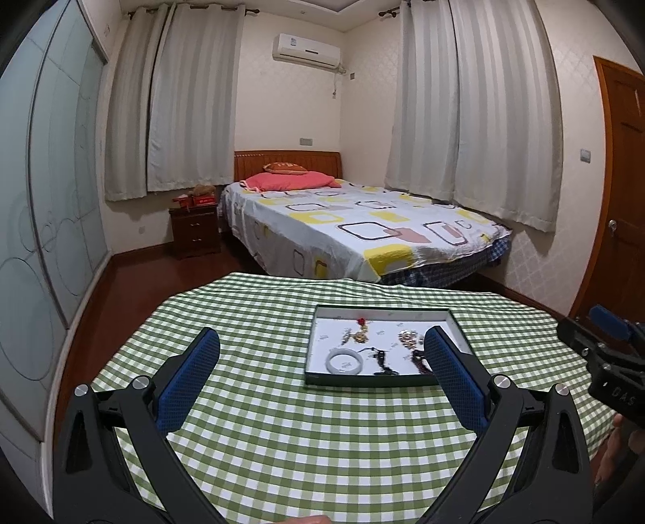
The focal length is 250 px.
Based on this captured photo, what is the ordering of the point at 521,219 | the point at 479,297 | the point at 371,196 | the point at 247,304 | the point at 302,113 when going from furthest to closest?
the point at 302,113 → the point at 371,196 → the point at 521,219 → the point at 479,297 → the point at 247,304

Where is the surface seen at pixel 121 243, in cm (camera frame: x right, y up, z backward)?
(-205.7, 17.3, -192.2)

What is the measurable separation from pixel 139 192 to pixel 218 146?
2.953ft

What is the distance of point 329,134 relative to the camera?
9.381ft

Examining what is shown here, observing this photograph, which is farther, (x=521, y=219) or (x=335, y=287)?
(x=521, y=219)

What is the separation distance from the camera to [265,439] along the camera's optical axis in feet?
0.923

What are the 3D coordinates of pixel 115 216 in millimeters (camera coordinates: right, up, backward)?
(-2056, 433, -1805)

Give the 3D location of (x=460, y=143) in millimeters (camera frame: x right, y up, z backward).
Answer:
(1106, 935, -1615)

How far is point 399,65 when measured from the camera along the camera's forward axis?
1.737 m

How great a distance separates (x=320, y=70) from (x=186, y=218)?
2.353 m

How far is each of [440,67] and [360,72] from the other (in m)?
1.197

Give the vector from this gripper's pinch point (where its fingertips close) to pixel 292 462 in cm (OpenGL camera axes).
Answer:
(-4.1, -23.7, -11.9)

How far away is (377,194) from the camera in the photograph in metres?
2.099

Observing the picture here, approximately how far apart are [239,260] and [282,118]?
5.520 feet

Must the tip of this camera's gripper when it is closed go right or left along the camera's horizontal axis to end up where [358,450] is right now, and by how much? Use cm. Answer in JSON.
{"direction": "right", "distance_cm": 5.0}

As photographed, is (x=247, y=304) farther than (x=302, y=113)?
No

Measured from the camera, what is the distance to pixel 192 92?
5.719 ft

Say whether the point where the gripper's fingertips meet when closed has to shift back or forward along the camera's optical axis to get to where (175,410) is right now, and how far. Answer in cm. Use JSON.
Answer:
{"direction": "back", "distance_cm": 6.5}

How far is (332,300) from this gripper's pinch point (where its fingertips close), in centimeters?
51.6

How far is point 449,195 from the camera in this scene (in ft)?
6.028

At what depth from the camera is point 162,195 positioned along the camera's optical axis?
201.2cm

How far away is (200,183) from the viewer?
2.163m

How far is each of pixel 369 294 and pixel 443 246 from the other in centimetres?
53.2

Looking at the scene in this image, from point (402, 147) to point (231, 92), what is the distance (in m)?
1.769

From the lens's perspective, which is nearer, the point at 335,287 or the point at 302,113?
the point at 335,287

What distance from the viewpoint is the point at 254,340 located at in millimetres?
487

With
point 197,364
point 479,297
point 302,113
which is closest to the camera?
point 197,364
